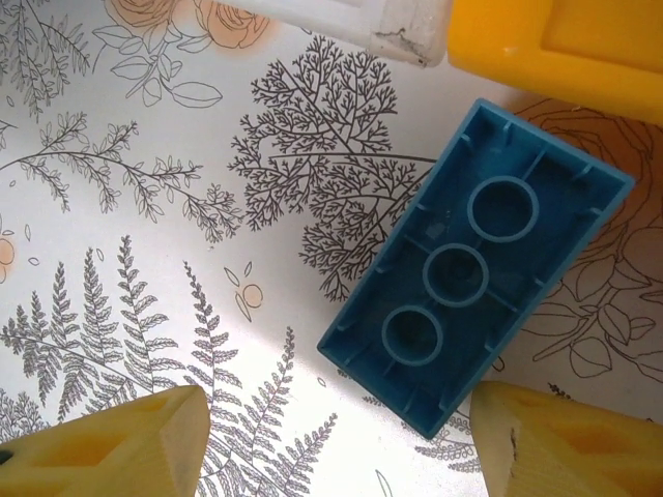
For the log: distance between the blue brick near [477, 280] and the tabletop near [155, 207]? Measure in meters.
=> 0.110 meters
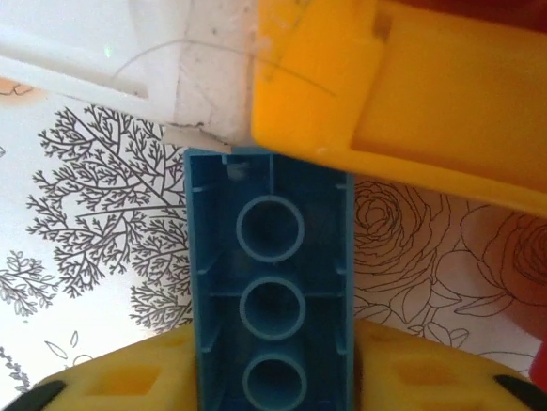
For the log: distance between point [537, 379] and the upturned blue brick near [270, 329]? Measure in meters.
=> 0.053 meters
